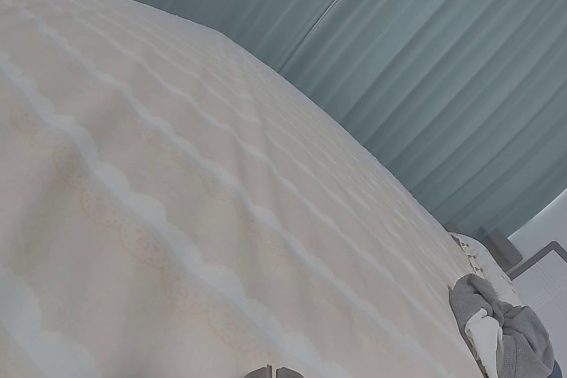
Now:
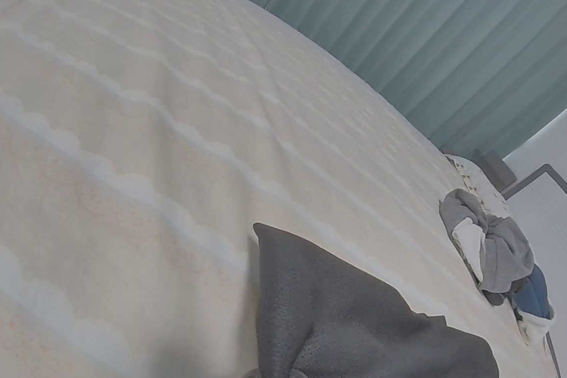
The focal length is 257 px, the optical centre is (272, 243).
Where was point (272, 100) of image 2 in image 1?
[256, 155]
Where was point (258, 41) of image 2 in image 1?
[261, 96]
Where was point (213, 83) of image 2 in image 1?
[182, 125]
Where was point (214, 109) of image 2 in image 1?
[166, 154]
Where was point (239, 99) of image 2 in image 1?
[209, 148]
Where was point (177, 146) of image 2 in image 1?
[81, 196]
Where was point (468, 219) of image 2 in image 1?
[482, 311]
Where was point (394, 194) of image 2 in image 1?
[399, 282]
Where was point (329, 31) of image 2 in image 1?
[340, 103]
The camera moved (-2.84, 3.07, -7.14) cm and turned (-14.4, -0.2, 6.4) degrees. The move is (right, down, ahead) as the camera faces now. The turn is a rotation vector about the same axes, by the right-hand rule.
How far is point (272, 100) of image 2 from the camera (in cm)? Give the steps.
In image 1: (256, 155)
Lens distortion: too large to triangulate
Estimated depth: about 29.5 cm
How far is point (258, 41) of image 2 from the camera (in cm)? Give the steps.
In image 1: (261, 96)
Lens distortion: too large to triangulate
Estimated depth: about 44.0 cm
